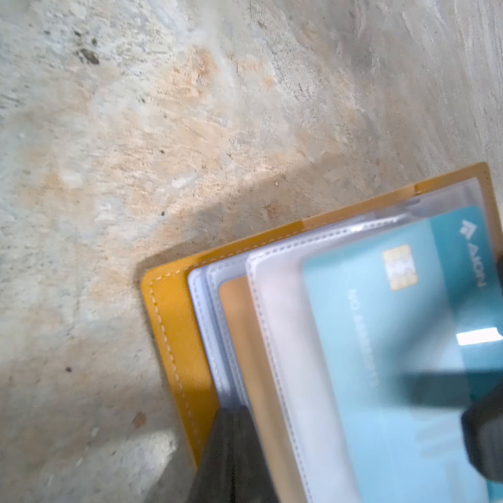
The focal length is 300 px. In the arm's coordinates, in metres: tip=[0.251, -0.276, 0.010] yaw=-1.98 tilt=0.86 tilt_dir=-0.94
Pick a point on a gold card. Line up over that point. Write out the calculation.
Gold card: pixel (235, 320)
Going straight down, the gripper lands at: (216, 419)
Error right in the picture ≈ -0.004 m
Error up in the picture ≈ 0.030 m
Picture right, in the arm's axes = (cos(yaw), sin(yaw)) = (cos(-1.98), sin(-1.98)) = (-0.398, -0.917)
Picture up, in the arm's axes = (-sin(yaw), cos(yaw)) = (0.917, -0.398)
Move = error right * picture right + error up * picture up = -0.004 * (-0.398, -0.917) + 0.030 * (0.917, -0.398) = (0.029, -0.008) m
Target = tip + move = (0.251, -0.276) + (0.029, -0.008) = (0.280, -0.284) m
Distance to move = sqrt(0.029^2 + (-0.008)^2) = 0.030 m
Lined up to begin with (within 0.02 m)? 0.030 >= 0.02, so no
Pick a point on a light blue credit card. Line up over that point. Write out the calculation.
Light blue credit card: pixel (398, 328)
Going straight down, the gripper lands at: (216, 419)
Error right in the picture ≈ 0.033 m
Error up in the picture ≈ 0.026 m
Picture right, in the arm's axes = (cos(yaw), sin(yaw)) = (cos(-1.98), sin(-1.98)) = (-0.398, -0.917)
Picture up, in the arm's axes = (-sin(yaw), cos(yaw)) = (0.917, -0.398)
Move = error right * picture right + error up * picture up = 0.033 * (-0.398, -0.917) + 0.026 * (0.917, -0.398) = (0.011, -0.041) m
Target = tip + move = (0.251, -0.276) + (0.011, -0.041) = (0.262, -0.317) m
Distance to move = sqrt(0.011^2 + (-0.041)^2) = 0.042 m
Lined up to begin with (within 0.02 m)? 0.042 >= 0.02, so no
